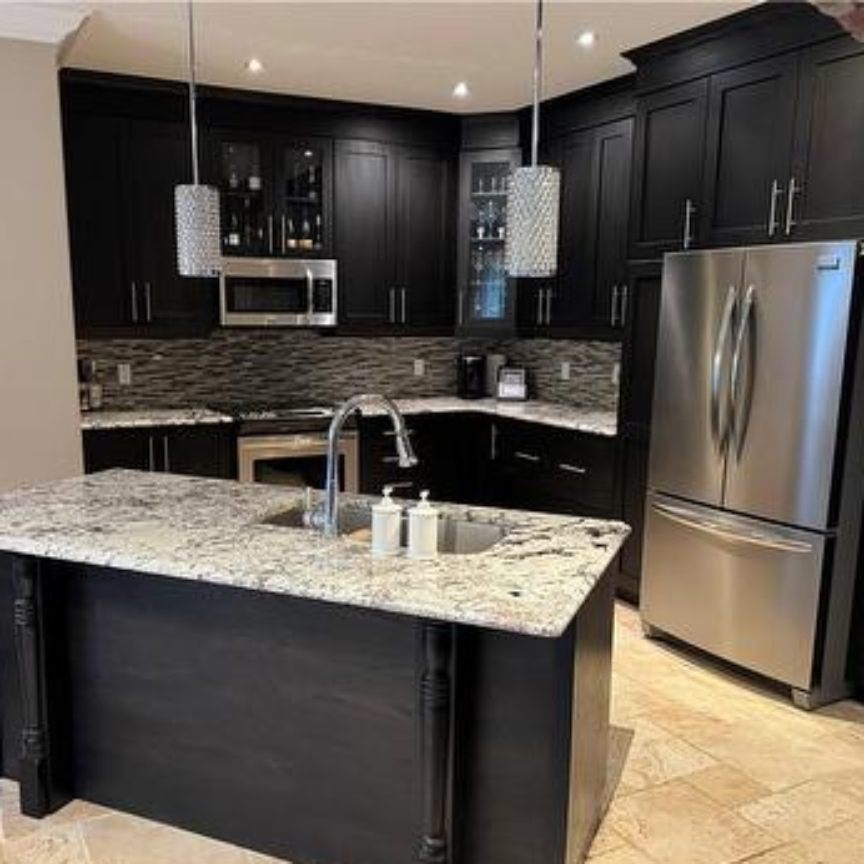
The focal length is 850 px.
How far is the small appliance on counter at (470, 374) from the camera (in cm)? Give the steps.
Opposite edges: (471, 354), (471, 399)
Real size: about 30.5 cm
Apparent size = 399 - 354 = 45 px
Distance from the camera = focal length * real size / apparent size = 850 * 30.5 / 45 = 576.1 cm
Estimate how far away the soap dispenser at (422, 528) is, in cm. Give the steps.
Opposite edges: (423, 490), (422, 559)
Real size: about 17.1 cm
Apparent size = sqrt((423 - 422)^2 + (559 - 490)^2) = 69 px
Distance from the camera = focal length * real size / apparent size = 850 * 17.1 / 69 = 210.7 cm
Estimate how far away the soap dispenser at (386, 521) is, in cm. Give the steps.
Opposite edges: (387, 485), (386, 557)
Real size: about 17.7 cm
Apparent size = sqrt((387 - 386)^2 + (557 - 485)^2) = 72 px
Distance from the camera = focal length * real size / apparent size = 850 * 17.7 / 72 = 209.0 cm
